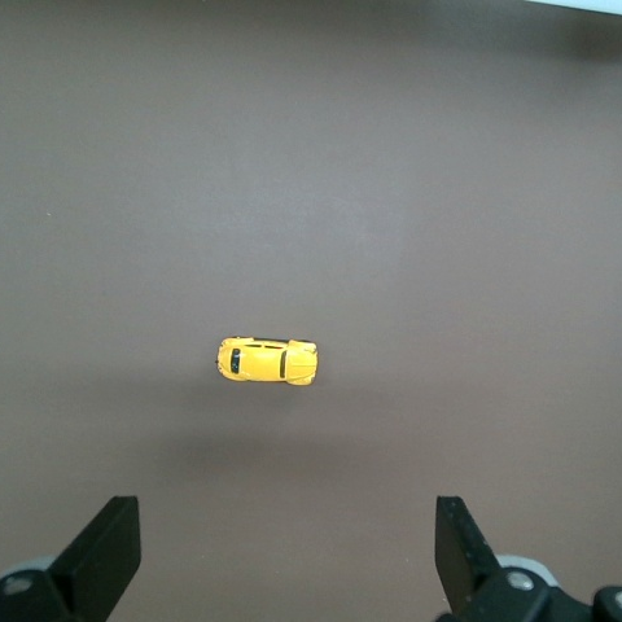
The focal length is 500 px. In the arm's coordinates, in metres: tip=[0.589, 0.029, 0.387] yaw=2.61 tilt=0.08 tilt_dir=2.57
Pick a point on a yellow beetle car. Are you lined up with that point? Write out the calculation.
Yellow beetle car: pixel (257, 359)
Where the gripper would land: (282, 342)
Error right in the image: about -0.026 m
Error up in the image: about -0.014 m
Image right, in the arm's axes = (cos(yaw), sin(yaw)) = (cos(2.61), sin(2.61)) = (-0.862, 0.507)
Image up, in the arm's axes = (-sin(yaw), cos(yaw)) = (-0.507, -0.862)
Move = error right * image right + error up * image up = -0.026 * (-0.862, 0.507) + (-0.014) * (-0.507, -0.862) = (0.030, -0.001) m
Goal = tip + move = (0.589, 0.029) + (0.030, -0.001) = (0.619, 0.028) m
Distance to move = sqrt(0.030^2 + (-0.001)^2) = 0.030 m
Lined up (within 0.02 m)? 0.030 >= 0.02, so no
